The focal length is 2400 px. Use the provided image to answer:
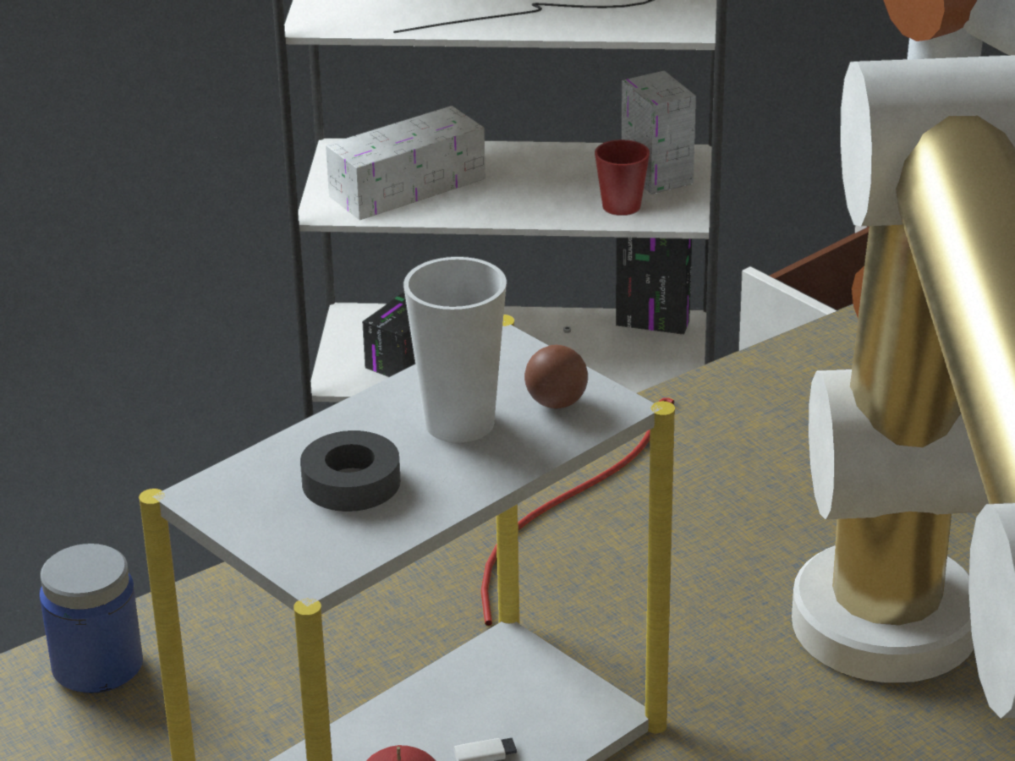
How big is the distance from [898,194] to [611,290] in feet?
7.51

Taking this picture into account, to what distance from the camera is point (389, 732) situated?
174.4cm

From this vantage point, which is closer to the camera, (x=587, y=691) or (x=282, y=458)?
(x=282, y=458)

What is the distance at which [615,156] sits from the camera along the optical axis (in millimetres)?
2969

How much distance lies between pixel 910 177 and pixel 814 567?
45.0 centimetres

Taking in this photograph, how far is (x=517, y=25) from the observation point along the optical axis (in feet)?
9.29

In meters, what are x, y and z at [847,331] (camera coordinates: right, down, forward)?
(0.315, -0.045, 2.218)

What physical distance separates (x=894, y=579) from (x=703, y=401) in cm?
38.7

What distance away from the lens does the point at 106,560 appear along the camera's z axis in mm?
1784

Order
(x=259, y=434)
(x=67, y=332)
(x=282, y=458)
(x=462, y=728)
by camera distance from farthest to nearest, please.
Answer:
(x=67, y=332) > (x=259, y=434) > (x=462, y=728) > (x=282, y=458)

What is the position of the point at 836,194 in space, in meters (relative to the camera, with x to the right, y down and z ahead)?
(0.559, -0.316, 4.061)

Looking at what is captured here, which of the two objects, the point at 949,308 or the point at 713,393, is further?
the point at 713,393

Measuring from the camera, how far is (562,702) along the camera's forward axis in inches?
69.64

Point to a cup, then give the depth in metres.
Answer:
[457, 343], 1.528 metres

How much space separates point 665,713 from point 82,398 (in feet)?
6.50

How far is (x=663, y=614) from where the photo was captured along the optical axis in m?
1.70

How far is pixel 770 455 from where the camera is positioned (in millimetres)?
2052

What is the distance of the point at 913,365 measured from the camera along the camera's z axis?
65.09 inches
